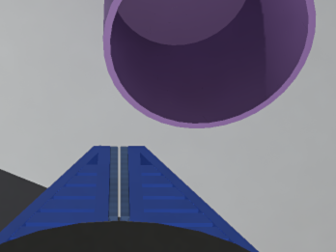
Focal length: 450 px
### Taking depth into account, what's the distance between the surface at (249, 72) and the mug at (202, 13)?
6.1 centimetres

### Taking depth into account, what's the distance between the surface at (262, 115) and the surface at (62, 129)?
14.4 centimetres

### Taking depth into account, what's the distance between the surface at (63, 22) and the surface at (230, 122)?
12.5 centimetres

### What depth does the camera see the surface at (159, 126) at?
32.5 centimetres

